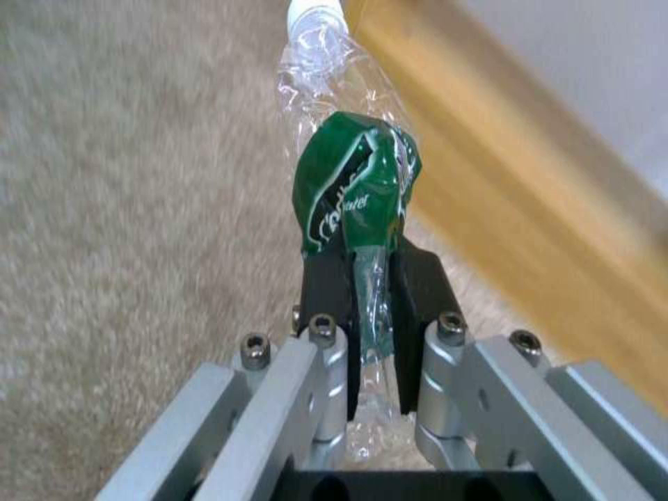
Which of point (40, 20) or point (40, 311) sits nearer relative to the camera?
point (40, 311)

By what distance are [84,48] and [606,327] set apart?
490mm

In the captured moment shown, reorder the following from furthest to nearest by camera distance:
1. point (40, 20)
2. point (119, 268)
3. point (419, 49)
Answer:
point (419, 49) > point (40, 20) > point (119, 268)

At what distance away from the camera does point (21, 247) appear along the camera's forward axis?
0.176 m

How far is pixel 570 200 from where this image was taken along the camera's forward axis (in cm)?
32.7

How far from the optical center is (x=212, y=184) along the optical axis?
0.254 meters

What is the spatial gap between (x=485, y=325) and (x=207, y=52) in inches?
13.22

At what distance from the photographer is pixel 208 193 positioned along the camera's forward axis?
0.249 m

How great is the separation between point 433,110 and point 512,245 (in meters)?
0.125

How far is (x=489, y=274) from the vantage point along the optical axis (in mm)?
347

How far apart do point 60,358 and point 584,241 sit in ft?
1.257

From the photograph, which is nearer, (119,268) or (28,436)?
(28,436)

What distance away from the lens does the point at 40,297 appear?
6.65 inches

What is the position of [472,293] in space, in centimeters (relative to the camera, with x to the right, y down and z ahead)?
(13.8, 3.2, 33.7)

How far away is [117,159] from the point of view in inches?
8.93

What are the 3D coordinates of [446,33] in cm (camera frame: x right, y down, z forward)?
(13.9, -20.3, 41.5)

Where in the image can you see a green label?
[358, 188]

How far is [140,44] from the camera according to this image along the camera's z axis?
0.959ft
